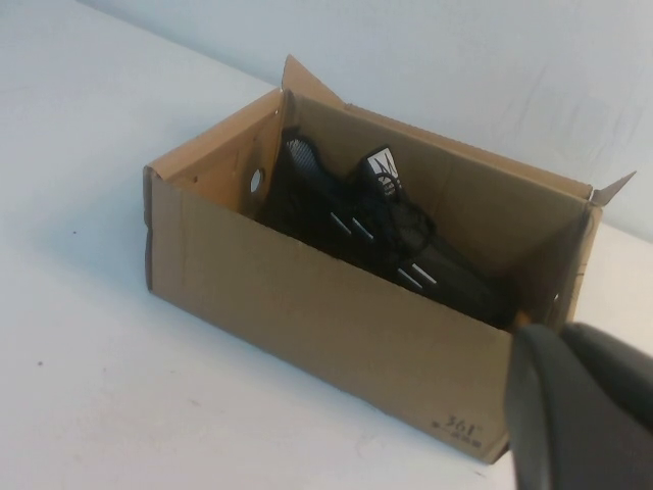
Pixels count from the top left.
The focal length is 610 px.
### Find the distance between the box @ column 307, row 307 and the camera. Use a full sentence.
The box @ column 307, row 307 appears at a camera distance of 44.5 cm.

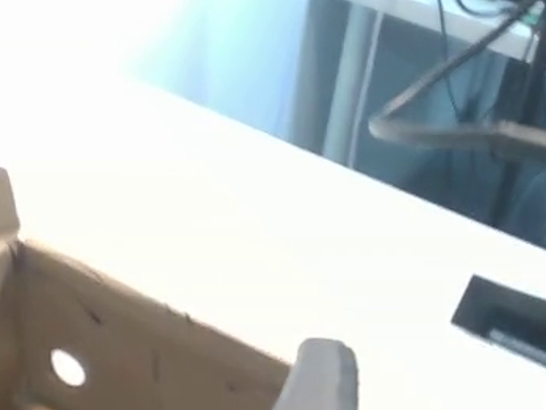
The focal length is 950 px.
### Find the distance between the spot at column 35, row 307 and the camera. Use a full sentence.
The spot at column 35, row 307 appears at a camera distance of 55.7 cm.

